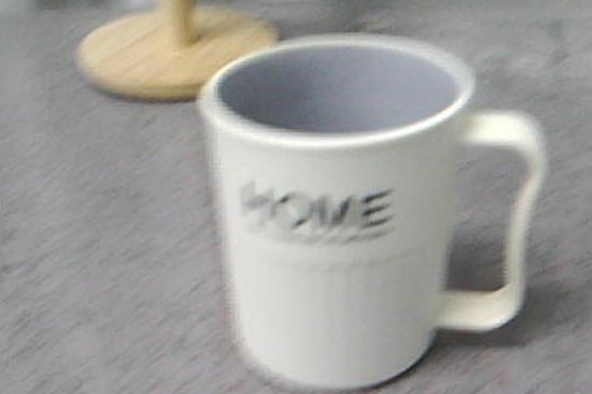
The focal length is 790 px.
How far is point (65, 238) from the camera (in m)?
0.366
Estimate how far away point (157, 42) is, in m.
0.529
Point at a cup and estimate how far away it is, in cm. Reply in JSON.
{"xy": [339, 210], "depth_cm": 23.1}
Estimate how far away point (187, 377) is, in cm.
28.9
